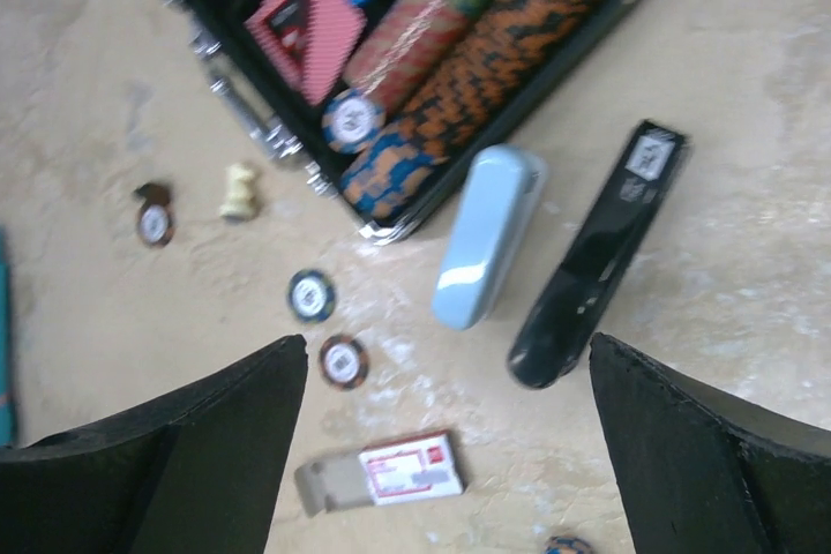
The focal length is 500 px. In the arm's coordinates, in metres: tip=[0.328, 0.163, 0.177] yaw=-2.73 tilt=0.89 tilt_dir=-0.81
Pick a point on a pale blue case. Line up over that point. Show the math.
Pale blue case: at (509, 172)
Where the gripper would land: (526, 338)
Offset right in the image: about -0.008 m
Offset up in the image: about 0.081 m
Image right, in the arm's axes = (cos(yaw), sin(yaw)) = (cos(-2.73), sin(-2.73)) = (-0.916, -0.400)
Image up, in the arm's axes = (-sin(yaw), cos(yaw)) = (0.400, -0.916)
Move = offset right * image right + offset up * image up = -0.008 * (-0.916, -0.400) + 0.081 * (0.400, -0.916) = (0.040, -0.071) m
Target = tip + move = (0.328, 0.163) + (0.040, -0.071) = (0.368, 0.092) m
Length of the move = sqrt(0.040^2 + (-0.071)^2) = 0.081 m
Lined up before moving (within 0.02 m)? 0.081 >= 0.02, so no
